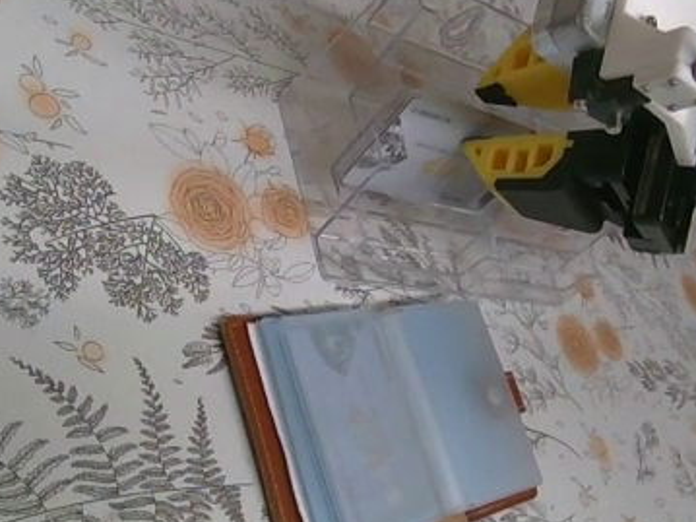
Q: Tell me the distance between the camera and the point at (435,86). Tell me briefly.
A: The point at (435,86) is at a depth of 33.5 centimeters.
Q: I wonder if the point at (491,216) is further away from the camera than the point at (510,68). Answer yes or no.
A: Yes.
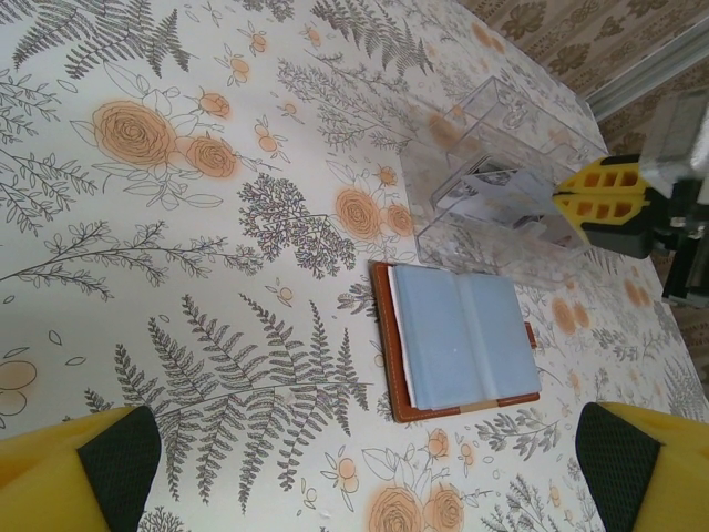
Q: Tell me the distance between the camera and the point at (53,145). Tell me briefly.
A: The point at (53,145) is at a depth of 19.8 centimeters.
Q: I wonder if the point at (201,133) is further away from the camera than the point at (29,459). Answer yes or no.
A: Yes.
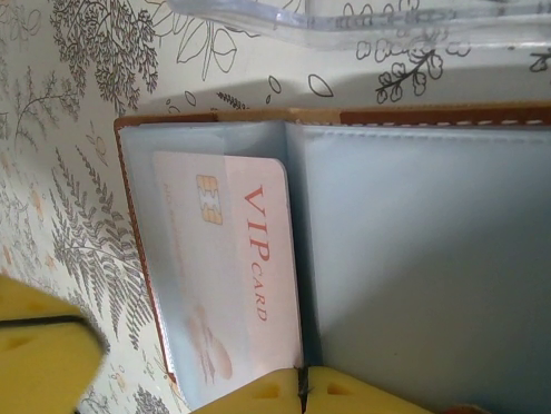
Q: Tell me the distance between the camera and the point at (99,357). Tell me briefly.
A: The point at (99,357) is at a depth of 11.4 centimeters.
Q: I wonder if the point at (396,117) is further away from the camera than the point at (38,366). Answer yes or no.
A: No.
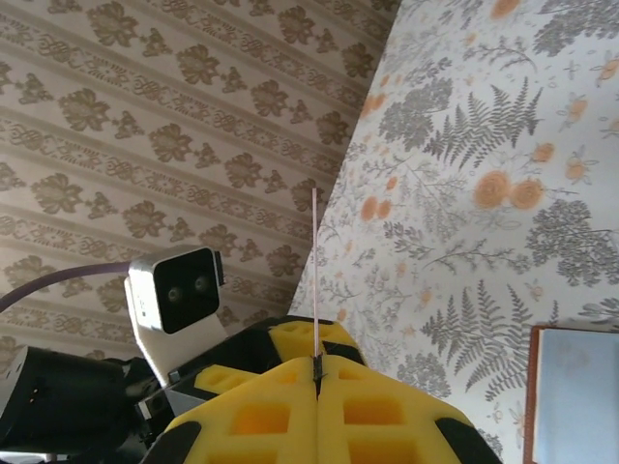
Q: Tell me the distance between the camera and the point at (404,178). Tell me briefly.
A: The point at (404,178) is at a depth of 51.5 centimeters.
Q: I wonder if the point at (541,60) is further away from the camera than the point at (409,62). Answer yes or no.
A: No.
